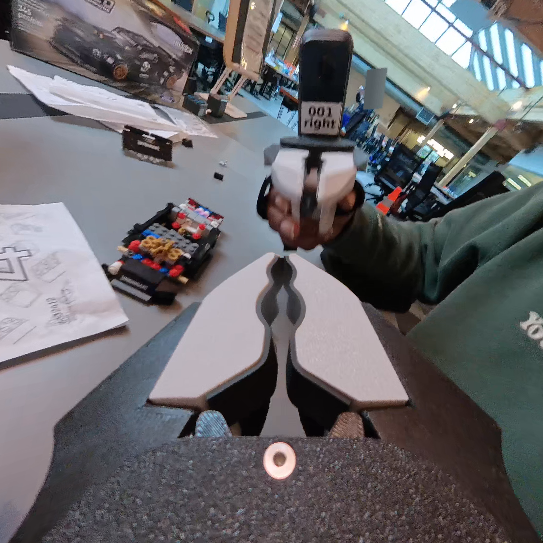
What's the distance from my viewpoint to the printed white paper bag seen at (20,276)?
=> 18.8 cm.
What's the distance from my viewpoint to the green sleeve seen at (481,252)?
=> 29.6 cm.
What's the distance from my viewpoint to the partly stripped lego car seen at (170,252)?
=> 24.5 cm.
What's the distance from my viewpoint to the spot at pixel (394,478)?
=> 4.5 cm.
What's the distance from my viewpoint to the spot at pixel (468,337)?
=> 24.5 cm.
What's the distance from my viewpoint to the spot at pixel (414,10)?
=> 497.3 cm.
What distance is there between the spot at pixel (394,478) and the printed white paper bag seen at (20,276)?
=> 24.0 cm.
